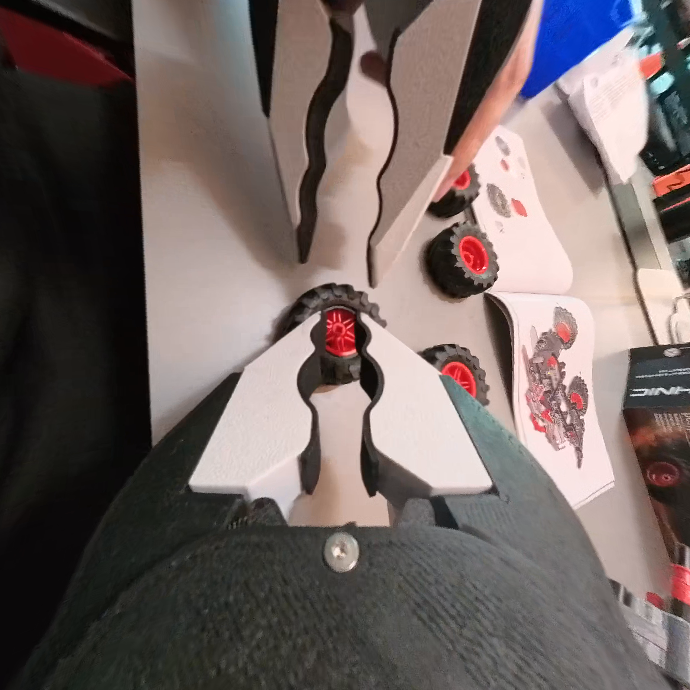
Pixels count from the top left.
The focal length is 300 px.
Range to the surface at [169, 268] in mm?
147

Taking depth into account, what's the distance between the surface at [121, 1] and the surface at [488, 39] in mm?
265

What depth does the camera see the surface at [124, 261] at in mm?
140

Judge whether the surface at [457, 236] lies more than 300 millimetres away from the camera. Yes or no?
no

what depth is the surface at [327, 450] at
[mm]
166

